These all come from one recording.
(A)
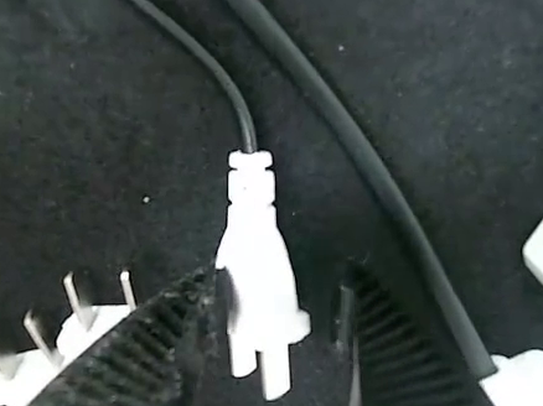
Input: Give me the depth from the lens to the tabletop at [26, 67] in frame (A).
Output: 11.0 cm
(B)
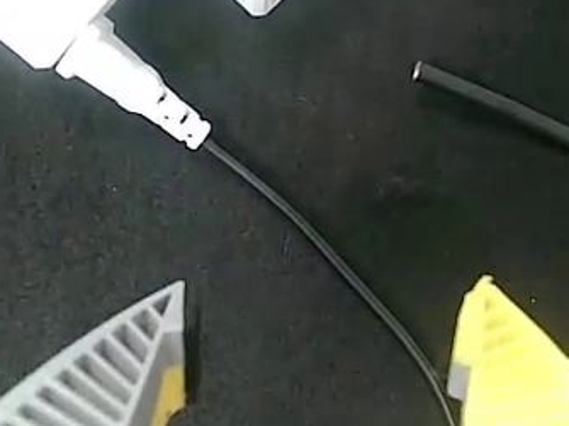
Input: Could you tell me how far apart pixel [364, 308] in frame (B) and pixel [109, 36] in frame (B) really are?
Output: 9.2 cm
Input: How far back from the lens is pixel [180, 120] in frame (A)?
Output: 11.4 cm
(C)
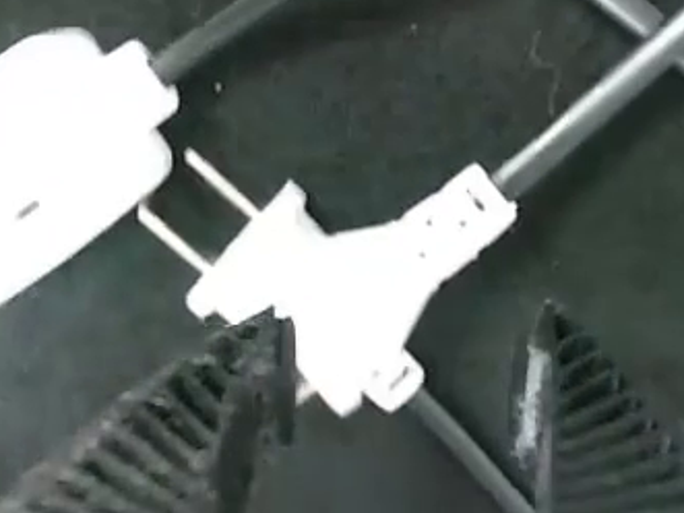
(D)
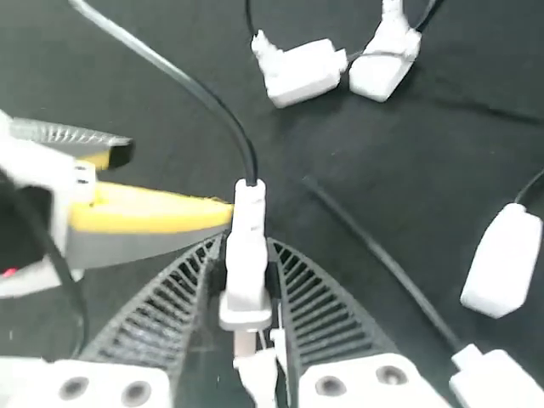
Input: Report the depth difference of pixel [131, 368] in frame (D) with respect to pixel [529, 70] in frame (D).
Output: -17.6 cm
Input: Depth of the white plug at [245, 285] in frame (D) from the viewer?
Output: 11.7 cm
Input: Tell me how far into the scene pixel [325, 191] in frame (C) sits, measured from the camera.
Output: 15.2 cm
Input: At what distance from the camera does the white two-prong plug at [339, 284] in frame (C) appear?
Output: 15.0 cm
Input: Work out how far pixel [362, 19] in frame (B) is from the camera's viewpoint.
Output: 19.7 cm
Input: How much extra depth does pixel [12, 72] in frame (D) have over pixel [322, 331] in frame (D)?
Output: 30.2 cm
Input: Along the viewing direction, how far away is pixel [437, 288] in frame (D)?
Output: 21.1 cm
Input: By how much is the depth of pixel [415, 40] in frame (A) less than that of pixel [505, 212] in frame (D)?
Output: 9.7 cm
